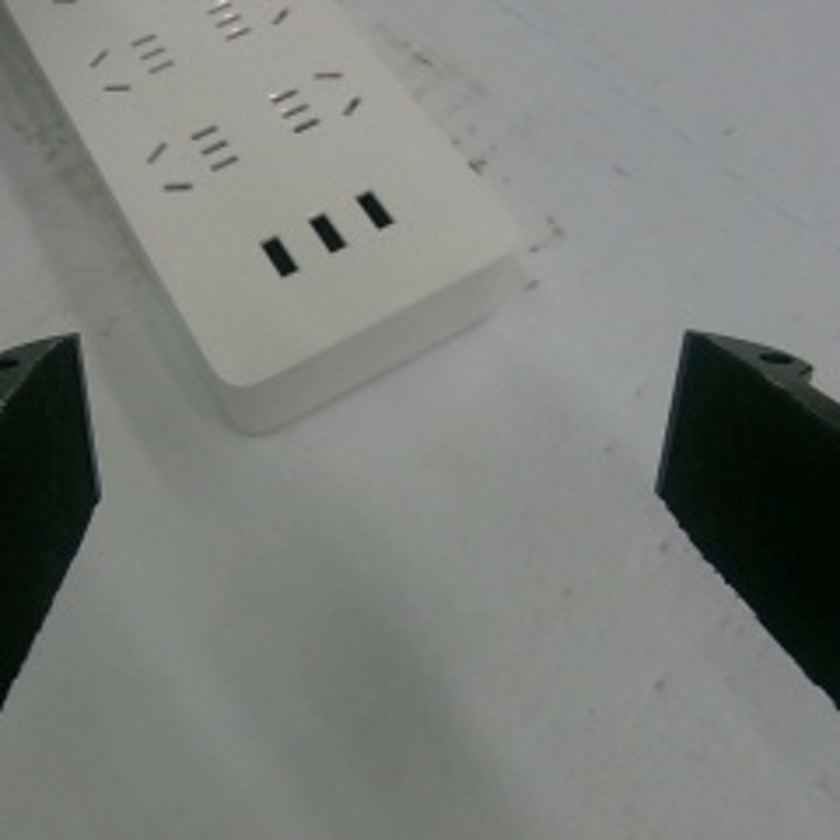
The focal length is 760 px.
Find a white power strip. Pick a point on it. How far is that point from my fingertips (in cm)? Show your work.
Where the fingertips would meet: pixel (377, 463), depth ≈ 11.2 cm
White power strip: pixel (327, 236), depth ≈ 19.4 cm
Forward = object depth - fingertip depth = 19.4 - 11.2 = 8.2 cm
Right of the fingertips ≈ -0.6 cm
Down from the fingertips ≈ -5.3 cm
Total distance = √(forward² + right² + down²) = √(8.2² + (-0.6)² + (-5.3)²) = 9.8 cm
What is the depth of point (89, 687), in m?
0.181
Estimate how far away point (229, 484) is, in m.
0.200
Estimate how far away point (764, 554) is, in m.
0.091
